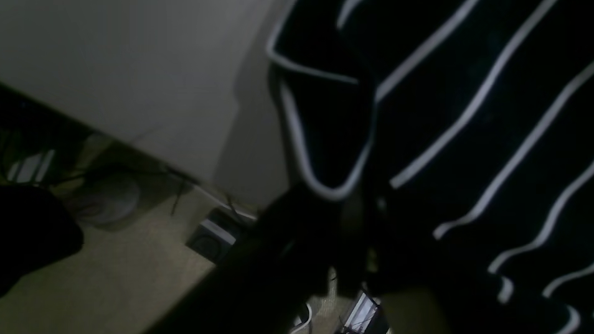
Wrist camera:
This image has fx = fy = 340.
Question: Report the depth value at pixel (148, 317).
Answer: 0.827 m.

Question: I'd like the distance from the camera to pixel (121, 56).
Answer: 0.110 m.

Question: Distance of pixel (121, 56) relative to pixel (261, 43)?
Answer: 0.041 m.

Question: Could you estimate how far pixel (23, 4) is from the camera?
Answer: 0.109 m.

Question: In this picture, how far from the camera is pixel (9, 46)?
Answer: 0.110 m.

Question: Find the depth of pixel (276, 148).
Answer: 0.111 m.

Question: What's the distance to pixel (261, 43) from the camera position?
Answer: 0.109 m.

